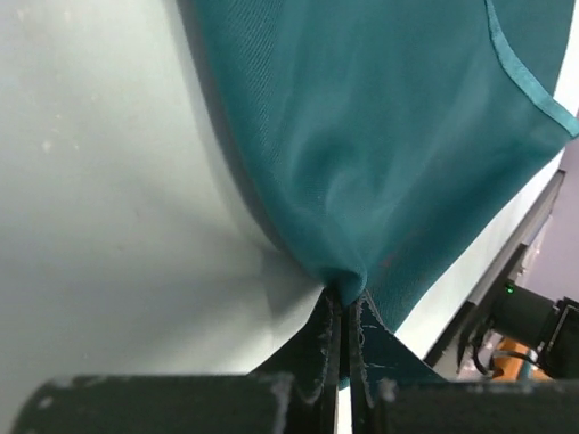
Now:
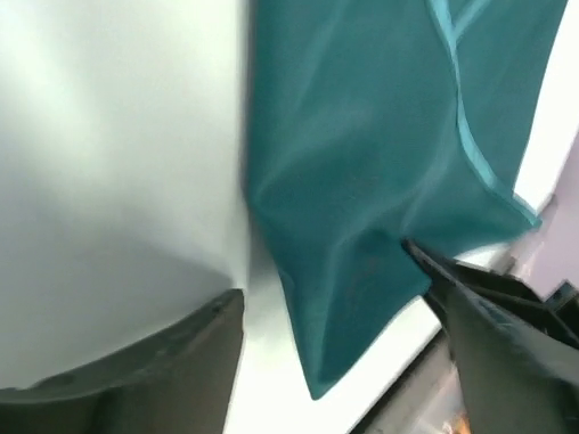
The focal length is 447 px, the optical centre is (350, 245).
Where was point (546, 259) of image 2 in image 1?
[557, 240]
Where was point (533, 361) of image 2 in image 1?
on the gripper
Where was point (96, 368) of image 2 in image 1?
on the gripper
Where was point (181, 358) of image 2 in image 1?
on the gripper
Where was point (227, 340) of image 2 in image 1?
on the gripper
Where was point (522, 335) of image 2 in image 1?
on the gripper
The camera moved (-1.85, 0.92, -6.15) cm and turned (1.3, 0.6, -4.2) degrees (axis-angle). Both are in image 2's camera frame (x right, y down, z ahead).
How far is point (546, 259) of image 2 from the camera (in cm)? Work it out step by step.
Match in image 1: (557, 240)
Lens distortion: small
Corrected for the turn = (557, 240) rotated by (-1.3, -0.6, 4.2) degrees = (551, 265)
Parallax in y = 265 − 259 = 6 px, too small to triangulate
Depth ≈ 84.7 cm
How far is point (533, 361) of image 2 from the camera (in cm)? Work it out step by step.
Match in image 1: it moves with the camera, so can't triangulate
Depth ≈ 8.5 cm
